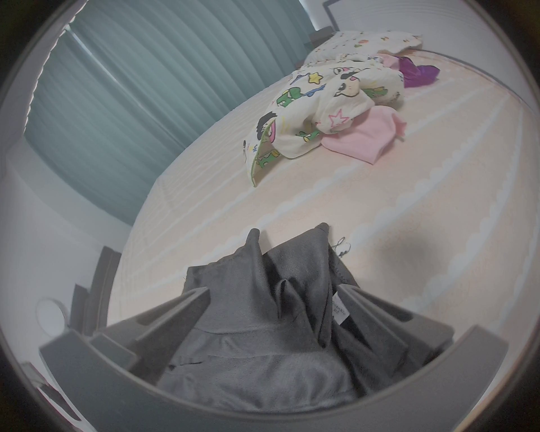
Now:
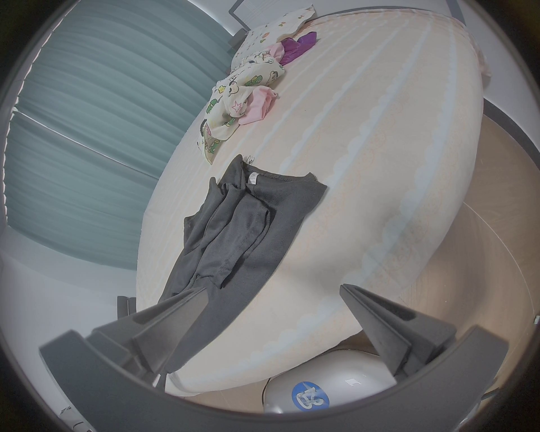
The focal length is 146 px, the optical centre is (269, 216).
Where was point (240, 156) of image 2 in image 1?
[325, 230]
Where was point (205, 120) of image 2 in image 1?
[272, 114]
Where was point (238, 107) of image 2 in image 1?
[338, 121]
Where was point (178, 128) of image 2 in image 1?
[224, 104]
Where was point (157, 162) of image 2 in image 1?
[189, 131]
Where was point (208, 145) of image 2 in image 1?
[259, 154]
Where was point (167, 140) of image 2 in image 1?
[208, 111]
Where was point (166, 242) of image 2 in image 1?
[160, 251]
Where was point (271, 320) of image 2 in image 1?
out of view
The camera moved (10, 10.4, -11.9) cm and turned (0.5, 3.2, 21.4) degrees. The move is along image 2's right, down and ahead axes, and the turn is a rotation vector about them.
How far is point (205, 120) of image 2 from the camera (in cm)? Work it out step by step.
In image 1: (272, 114)
Lens distortion: too large to triangulate
Estimated depth: about 30.7 cm
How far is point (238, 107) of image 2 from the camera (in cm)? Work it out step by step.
In image 1: (338, 121)
Lens distortion: too large to triangulate
Estimated depth: about 27.6 cm
